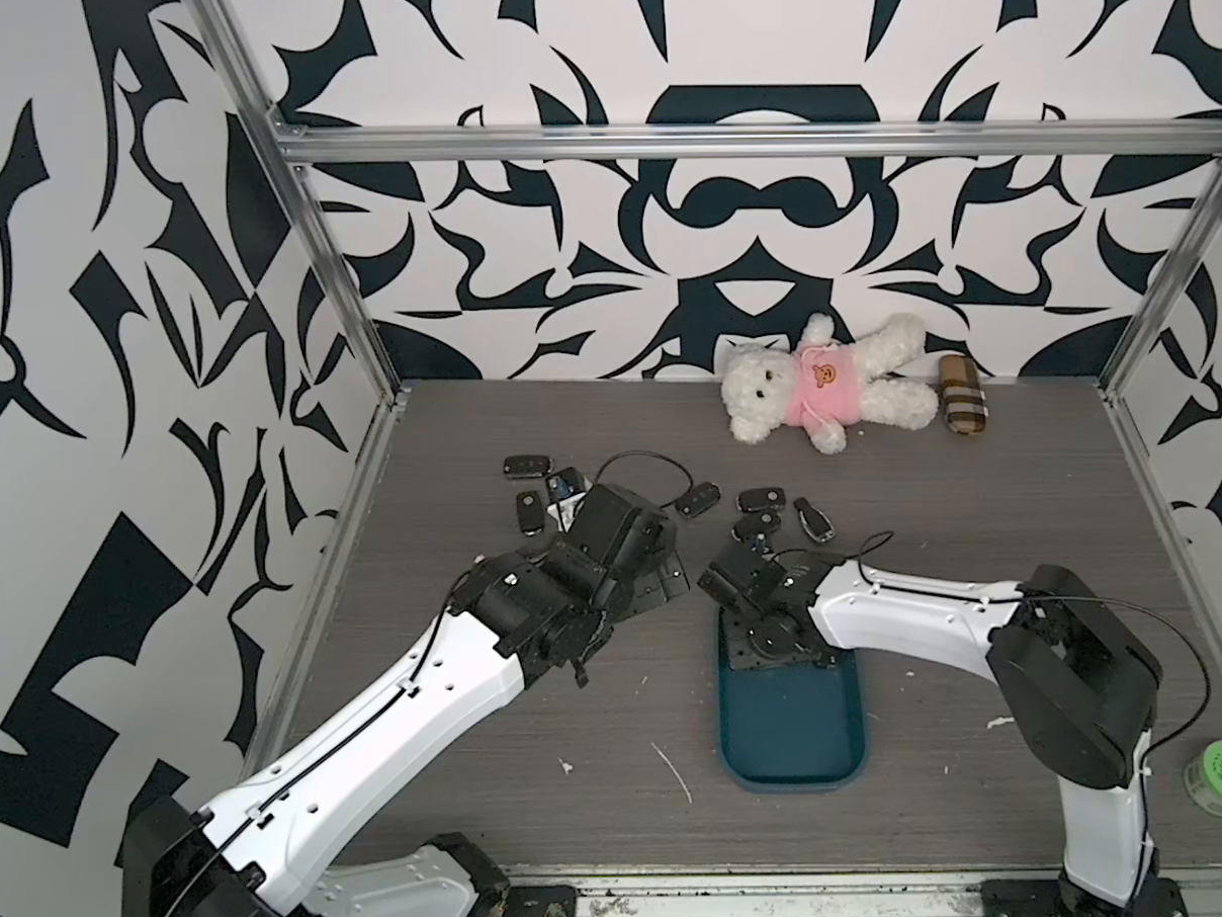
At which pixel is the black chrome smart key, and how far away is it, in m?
(813, 519), 1.051 m
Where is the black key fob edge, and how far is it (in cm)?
(750, 501), 106.5 cm
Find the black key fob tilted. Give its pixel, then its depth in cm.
(695, 500), 106.3 cm
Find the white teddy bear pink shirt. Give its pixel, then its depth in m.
(826, 386), 1.112 m
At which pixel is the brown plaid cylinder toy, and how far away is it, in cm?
(965, 404), 116.0 cm
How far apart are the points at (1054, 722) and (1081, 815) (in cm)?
15.6
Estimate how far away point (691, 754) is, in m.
0.864
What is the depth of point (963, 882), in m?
0.791
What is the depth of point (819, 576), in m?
0.673
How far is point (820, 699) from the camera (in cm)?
90.1
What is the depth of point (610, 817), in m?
0.823
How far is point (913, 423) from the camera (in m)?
1.094
